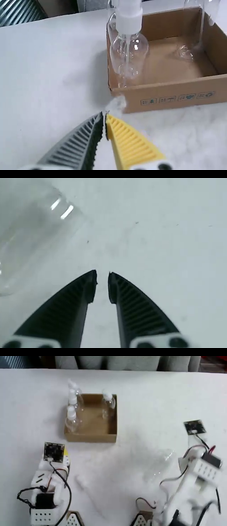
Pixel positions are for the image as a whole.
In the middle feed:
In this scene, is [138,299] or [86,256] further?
[86,256]

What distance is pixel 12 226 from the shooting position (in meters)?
0.168

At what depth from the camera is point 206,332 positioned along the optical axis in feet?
0.684

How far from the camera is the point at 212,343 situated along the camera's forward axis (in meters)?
0.212

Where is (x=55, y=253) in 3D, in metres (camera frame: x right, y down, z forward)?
(-0.051, -0.008, 0.177)

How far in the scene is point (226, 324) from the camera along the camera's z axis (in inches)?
8.24

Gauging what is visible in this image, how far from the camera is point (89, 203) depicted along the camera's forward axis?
0.576 ft

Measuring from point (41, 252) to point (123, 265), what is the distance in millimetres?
74

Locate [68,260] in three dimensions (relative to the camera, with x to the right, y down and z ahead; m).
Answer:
(-0.041, -0.002, 0.179)

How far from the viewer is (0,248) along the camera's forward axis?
17.0 centimetres

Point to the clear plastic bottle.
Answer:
[29, 243]

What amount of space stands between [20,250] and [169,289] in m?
0.142

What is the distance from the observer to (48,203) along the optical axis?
16.8 cm

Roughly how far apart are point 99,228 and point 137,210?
0.128ft

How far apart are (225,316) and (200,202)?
11.8 centimetres

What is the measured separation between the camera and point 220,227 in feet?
0.633

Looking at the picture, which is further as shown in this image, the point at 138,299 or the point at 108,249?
the point at 108,249

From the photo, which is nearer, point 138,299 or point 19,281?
point 138,299
